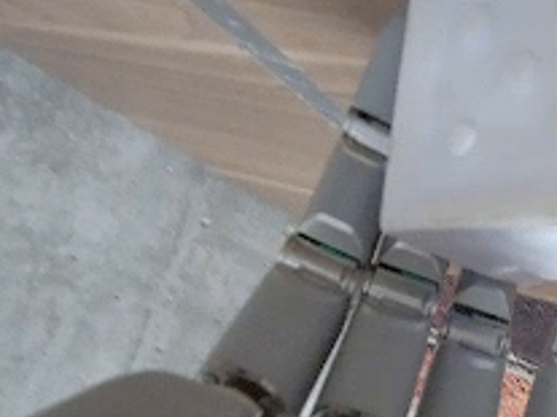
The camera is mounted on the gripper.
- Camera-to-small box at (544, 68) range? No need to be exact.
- 9 cm
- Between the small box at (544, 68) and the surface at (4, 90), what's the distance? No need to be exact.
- 39 cm
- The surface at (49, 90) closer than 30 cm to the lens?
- no
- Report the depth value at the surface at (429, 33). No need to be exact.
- 11 cm
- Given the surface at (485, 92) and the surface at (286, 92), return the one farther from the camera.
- the surface at (286, 92)
